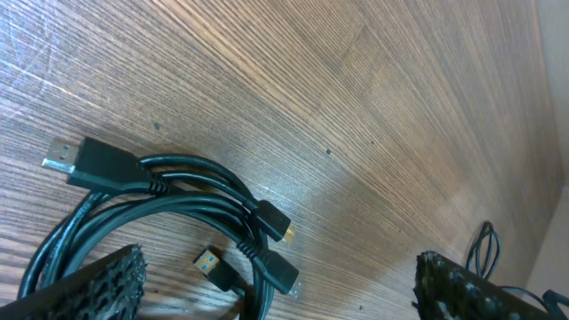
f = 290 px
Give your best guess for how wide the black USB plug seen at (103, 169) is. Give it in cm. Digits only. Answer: 2.0
